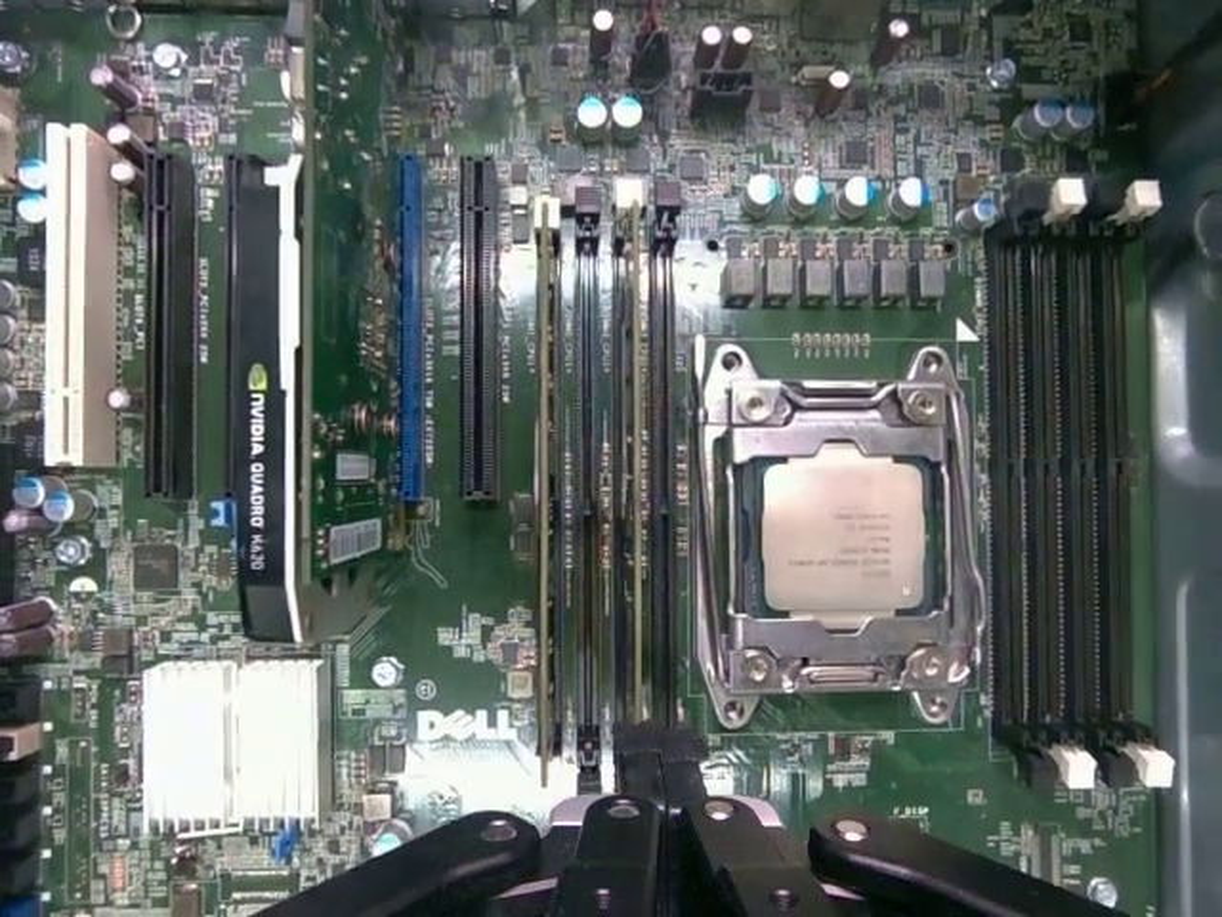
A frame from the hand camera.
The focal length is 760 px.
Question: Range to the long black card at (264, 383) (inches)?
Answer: ~5.3 in

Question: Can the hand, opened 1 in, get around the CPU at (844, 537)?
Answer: no

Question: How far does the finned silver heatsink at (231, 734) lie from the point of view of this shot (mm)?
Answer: ~191 mm

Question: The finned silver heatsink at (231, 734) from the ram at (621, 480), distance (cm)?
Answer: ~11.9 cm

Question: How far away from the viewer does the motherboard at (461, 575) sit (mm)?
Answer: ~203 mm

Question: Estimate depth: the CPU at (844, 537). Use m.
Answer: ~0.199 m

